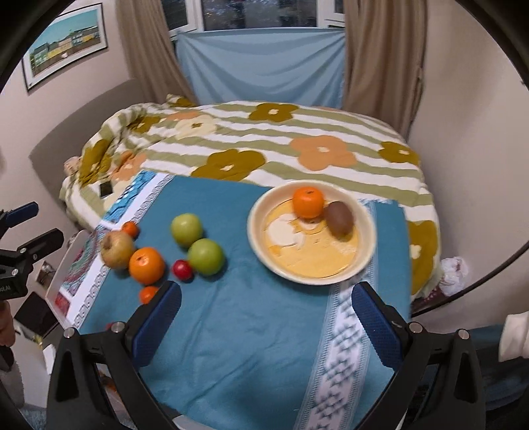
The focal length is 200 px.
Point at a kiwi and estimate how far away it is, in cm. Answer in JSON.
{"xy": [339, 217], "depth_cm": 30.5}
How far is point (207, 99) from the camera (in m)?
1.447
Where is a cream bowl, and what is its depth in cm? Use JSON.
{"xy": [364, 261], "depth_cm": 25.7}
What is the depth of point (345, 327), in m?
0.237
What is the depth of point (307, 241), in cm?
32.0
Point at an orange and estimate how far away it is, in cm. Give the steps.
Position in the image: (308, 202)
Edges: (308, 186), (308, 220)
Apparent size = 220 - 186 = 34 px
Real size ≈ 5.7 cm
Distance = focal length * real size / apparent size = 200 * 5.7 / 34 = 33.5 cm
